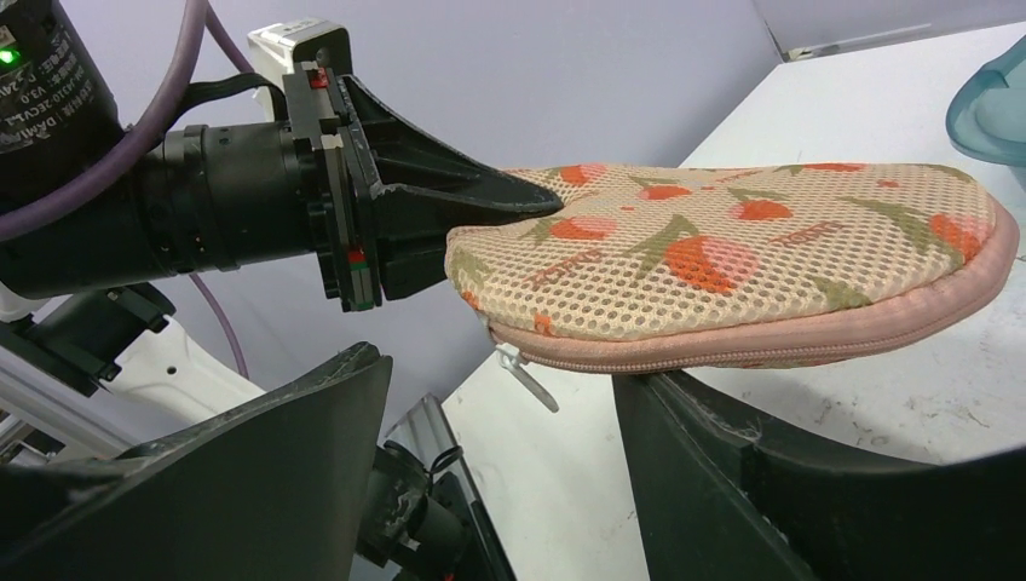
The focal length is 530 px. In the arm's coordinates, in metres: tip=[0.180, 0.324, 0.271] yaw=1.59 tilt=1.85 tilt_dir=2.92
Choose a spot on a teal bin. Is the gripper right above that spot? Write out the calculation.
Teal bin: at (989, 105)
Where the gripper would land: below the picture
Gap right in the picture ≈ 0.273 m
Gap up in the picture ≈ 0.247 m
Picture right, in the arm's axes = (cos(yaw), sin(yaw)) = (cos(1.59), sin(1.59)) = (-0.019, 1.000)
Picture up, in the arm's axes = (-sin(yaw), cos(yaw)) = (-1.000, -0.019)
Move = gap right · picture right + gap up · picture up = 0.273 · (-0.019, 1.000) + 0.247 · (-1.000, -0.019) = (-0.252, 0.268) m
Goal = tip + move = (0.180, 0.324) + (-0.252, 0.268) = (-0.072, 0.592) m
Length of the move = √((-0.252)² + 0.268²) = 0.368 m
Lined up (within 0.02 m)? 0.368 ≥ 0.02, so no
